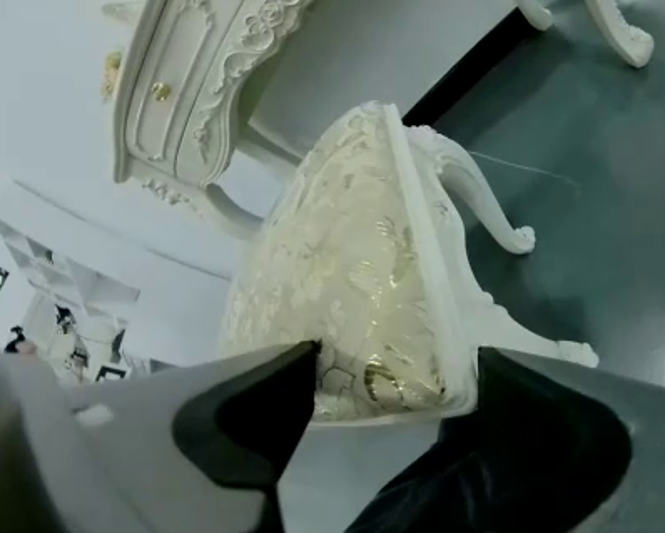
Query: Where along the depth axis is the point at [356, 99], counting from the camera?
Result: About 74.4 centimetres.
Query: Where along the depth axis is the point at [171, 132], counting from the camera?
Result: About 42.0 centimetres.
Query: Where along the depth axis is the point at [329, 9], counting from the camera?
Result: About 50.9 centimetres.
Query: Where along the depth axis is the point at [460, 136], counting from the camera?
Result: About 64.4 centimetres.
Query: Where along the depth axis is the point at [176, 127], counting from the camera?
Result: About 41.4 centimetres.
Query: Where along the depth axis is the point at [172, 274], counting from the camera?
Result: About 149.9 centimetres.
